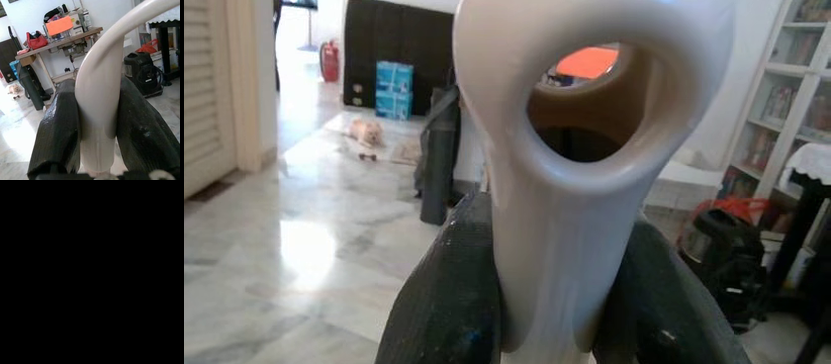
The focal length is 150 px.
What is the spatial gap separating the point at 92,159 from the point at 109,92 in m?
0.049

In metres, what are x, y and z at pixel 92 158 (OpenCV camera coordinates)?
(0.001, 0.041, 0.090)

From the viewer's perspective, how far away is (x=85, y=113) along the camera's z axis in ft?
0.229

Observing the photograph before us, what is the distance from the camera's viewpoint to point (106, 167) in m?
0.099

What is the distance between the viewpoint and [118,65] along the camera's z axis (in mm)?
62

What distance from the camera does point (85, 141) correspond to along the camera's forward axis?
81 millimetres

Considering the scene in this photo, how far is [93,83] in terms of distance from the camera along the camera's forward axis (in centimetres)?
6.2

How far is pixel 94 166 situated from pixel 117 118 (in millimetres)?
41

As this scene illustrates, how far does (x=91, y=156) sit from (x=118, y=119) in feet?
0.108

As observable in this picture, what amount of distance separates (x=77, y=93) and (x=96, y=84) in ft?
0.034

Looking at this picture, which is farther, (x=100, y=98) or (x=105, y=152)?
(x=105, y=152)

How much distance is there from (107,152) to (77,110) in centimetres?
3.8

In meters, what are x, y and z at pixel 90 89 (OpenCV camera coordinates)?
(0.000, 0.000, 0.063)

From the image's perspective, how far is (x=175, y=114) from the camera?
113.6 cm

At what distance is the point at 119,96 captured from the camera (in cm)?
7.3

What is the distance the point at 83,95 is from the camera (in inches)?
2.58

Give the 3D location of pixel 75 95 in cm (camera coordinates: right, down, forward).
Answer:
(-0.7, 0.2, 6.9)

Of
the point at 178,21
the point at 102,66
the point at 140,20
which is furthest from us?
the point at 178,21

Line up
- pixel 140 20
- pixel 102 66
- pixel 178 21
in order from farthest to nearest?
pixel 178 21, pixel 140 20, pixel 102 66

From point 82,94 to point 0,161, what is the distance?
56.65 inches

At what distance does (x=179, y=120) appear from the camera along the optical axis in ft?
3.541

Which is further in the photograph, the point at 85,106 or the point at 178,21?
the point at 178,21

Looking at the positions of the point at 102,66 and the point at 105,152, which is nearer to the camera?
the point at 102,66
